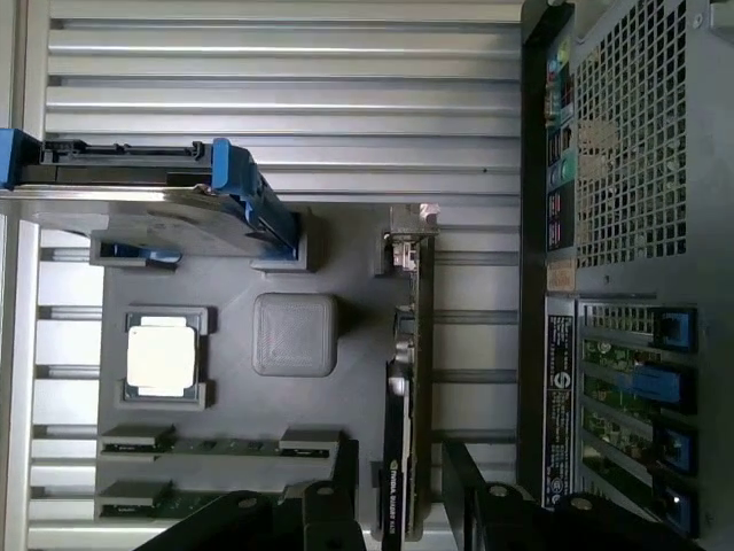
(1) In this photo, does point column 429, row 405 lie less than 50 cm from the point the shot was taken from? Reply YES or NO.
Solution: YES
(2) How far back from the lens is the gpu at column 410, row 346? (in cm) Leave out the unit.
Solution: 22.3
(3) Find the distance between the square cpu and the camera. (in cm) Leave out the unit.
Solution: 28.0
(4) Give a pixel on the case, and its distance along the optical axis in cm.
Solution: column 642, row 138, 18.9 cm
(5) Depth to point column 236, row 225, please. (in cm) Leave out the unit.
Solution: 19.0
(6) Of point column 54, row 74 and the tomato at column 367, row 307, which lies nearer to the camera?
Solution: not visible
